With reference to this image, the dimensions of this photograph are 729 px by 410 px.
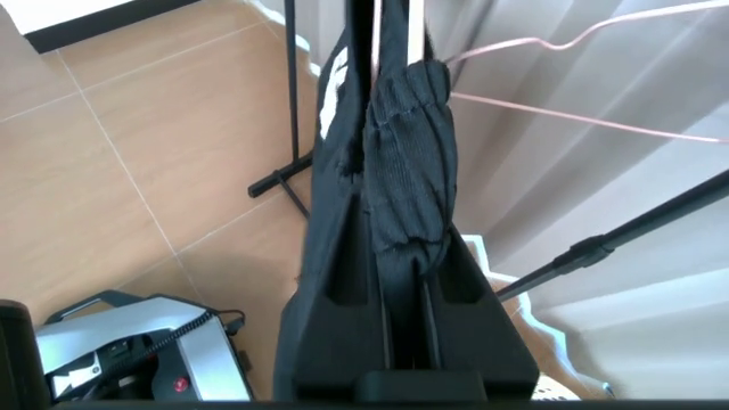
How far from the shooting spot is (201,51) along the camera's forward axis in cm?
152.8

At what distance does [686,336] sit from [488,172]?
1.729 feet

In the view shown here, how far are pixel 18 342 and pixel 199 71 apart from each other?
4.413ft

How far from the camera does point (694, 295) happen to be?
66.2 centimetres

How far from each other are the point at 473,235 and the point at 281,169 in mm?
683

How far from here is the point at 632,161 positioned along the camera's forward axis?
2.076 feet

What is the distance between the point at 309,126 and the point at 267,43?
1.620 feet

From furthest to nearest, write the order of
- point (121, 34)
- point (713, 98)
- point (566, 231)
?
point (121, 34) → point (566, 231) → point (713, 98)

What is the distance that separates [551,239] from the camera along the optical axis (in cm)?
89.3

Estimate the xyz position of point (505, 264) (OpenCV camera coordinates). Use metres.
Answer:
(0.436, 0.180, 1.106)

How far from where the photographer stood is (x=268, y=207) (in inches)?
50.50

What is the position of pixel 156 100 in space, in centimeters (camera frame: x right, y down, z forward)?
(-78.1, -40.1, 140.3)

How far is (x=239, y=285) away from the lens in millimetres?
1167

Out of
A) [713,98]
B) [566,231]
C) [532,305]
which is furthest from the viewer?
[532,305]

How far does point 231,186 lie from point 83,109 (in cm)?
63.8

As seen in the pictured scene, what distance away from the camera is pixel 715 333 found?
0.672m

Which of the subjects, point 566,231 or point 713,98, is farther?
point 566,231

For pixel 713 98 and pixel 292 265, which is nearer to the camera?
pixel 713 98

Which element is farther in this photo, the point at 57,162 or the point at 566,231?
the point at 57,162

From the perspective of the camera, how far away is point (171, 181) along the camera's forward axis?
127.2 cm

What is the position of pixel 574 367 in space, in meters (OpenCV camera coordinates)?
(0.643, 0.486, 1.090)

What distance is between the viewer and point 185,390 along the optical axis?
81.1cm

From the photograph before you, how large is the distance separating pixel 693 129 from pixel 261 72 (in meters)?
1.407
